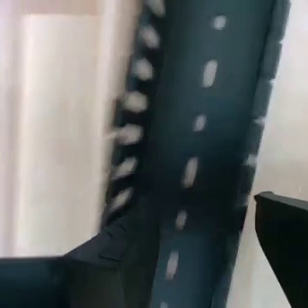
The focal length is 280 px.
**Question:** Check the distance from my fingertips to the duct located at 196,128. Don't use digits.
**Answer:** four centimetres

